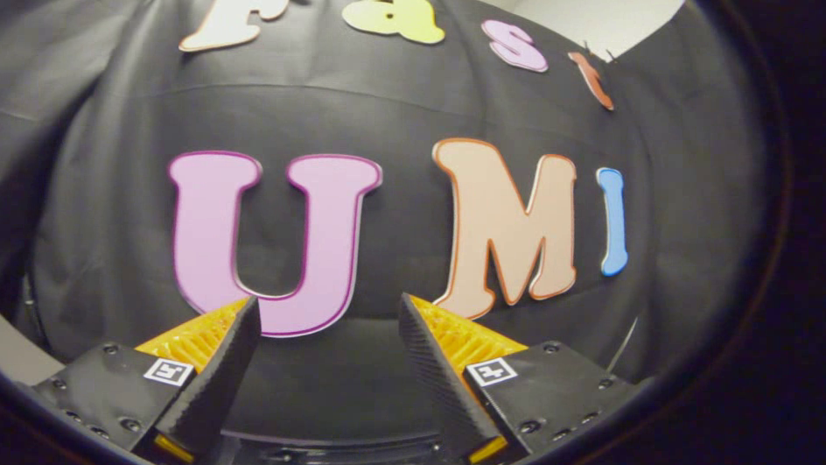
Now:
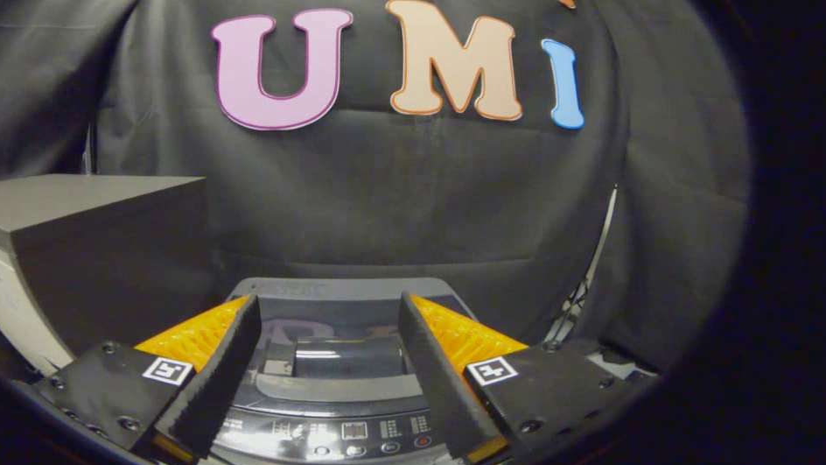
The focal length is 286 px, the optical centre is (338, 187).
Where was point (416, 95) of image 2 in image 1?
[465, 297]
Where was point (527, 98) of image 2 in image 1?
[581, 257]
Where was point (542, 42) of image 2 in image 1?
[598, 174]
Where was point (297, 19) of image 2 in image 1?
[295, 170]
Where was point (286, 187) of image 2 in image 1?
[271, 402]
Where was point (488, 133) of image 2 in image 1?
[535, 315]
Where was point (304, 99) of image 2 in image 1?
[299, 303]
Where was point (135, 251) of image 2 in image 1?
out of view
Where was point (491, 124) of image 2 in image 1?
[540, 304]
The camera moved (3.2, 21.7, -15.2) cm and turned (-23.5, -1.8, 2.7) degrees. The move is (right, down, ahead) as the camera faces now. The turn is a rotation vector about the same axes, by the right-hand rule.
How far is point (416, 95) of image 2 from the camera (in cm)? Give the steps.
Same point in image 1: (465, 297)
Lens distortion: too large to triangulate
Depth by eye ~ 51.8 cm
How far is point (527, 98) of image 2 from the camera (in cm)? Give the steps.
Same point in image 1: (581, 257)
Lens distortion: too large to triangulate
Depth by eye ~ 53.2 cm
